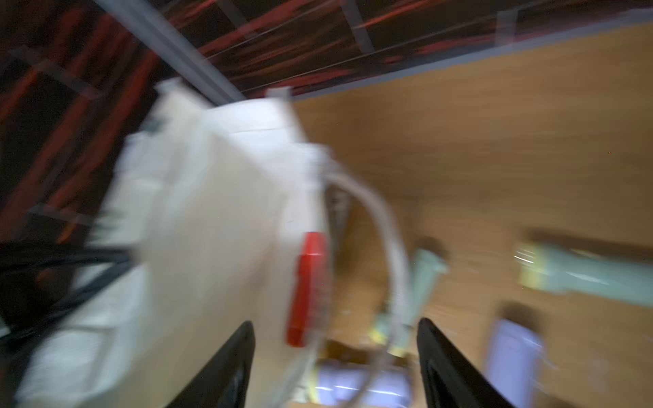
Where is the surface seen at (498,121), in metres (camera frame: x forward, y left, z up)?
(0.327, -0.245, 0.109)

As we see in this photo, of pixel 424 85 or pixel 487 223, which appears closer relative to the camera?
pixel 487 223

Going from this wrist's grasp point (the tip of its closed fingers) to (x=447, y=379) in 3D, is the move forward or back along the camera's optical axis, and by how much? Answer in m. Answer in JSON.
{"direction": "back", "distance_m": 0.020}

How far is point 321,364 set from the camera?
28.5cm

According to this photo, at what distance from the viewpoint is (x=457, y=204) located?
31.3 centimetres

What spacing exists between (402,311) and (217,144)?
272mm

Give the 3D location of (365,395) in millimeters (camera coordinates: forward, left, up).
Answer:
(254, -43, -199)

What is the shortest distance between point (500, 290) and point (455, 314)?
0.182ft

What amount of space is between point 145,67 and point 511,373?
80.7 cm

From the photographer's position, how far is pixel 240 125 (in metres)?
0.225

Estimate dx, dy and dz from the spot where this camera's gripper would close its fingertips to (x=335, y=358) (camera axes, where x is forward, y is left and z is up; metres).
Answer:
(0.223, -0.007, -0.150)

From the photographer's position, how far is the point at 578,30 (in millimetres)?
320

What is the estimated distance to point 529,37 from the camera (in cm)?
34.9

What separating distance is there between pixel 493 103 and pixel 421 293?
28.2 cm

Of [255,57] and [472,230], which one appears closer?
[472,230]

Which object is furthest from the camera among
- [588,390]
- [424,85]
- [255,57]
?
[255,57]

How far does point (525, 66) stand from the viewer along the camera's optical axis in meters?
0.337

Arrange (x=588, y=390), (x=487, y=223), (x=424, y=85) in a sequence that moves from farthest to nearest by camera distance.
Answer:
1. (x=424, y=85)
2. (x=487, y=223)
3. (x=588, y=390)

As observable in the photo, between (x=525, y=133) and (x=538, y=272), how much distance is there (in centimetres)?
18.0

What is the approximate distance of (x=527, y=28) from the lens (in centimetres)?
35.9

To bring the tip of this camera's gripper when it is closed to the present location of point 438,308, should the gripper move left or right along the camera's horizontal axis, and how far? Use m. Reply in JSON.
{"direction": "right", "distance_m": 0.133}

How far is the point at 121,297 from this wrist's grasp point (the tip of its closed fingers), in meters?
0.197

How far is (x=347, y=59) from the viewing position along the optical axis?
1.591 ft

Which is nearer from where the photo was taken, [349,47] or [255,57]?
[349,47]

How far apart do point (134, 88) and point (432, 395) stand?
717 mm

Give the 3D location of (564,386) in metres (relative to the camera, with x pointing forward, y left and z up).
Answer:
(0.215, -0.224, -0.161)

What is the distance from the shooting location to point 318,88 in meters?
0.551
